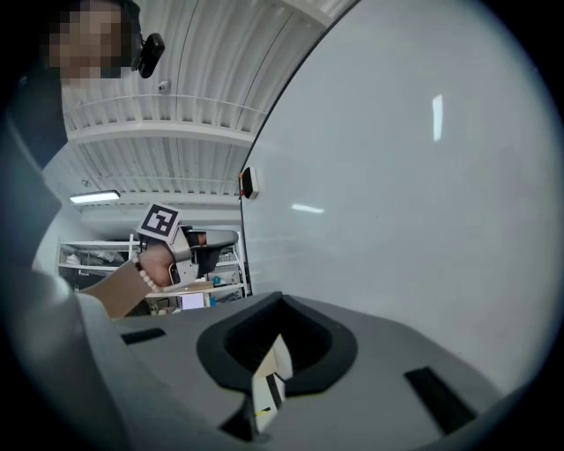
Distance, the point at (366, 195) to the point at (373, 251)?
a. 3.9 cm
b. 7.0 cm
b.
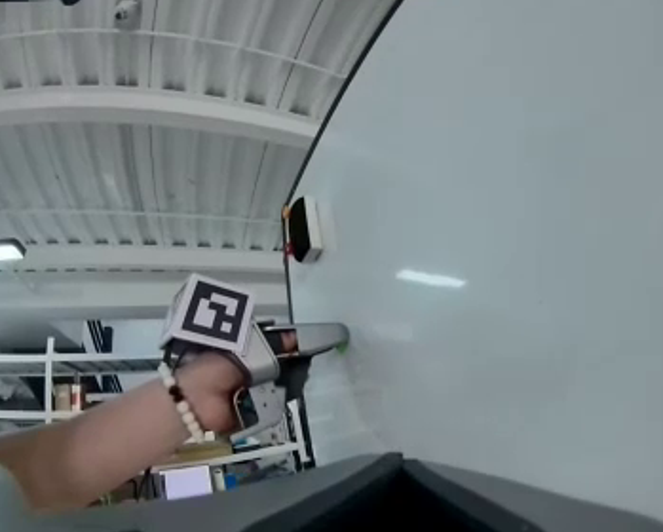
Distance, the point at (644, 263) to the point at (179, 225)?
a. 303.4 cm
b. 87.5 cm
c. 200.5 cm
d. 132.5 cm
a.
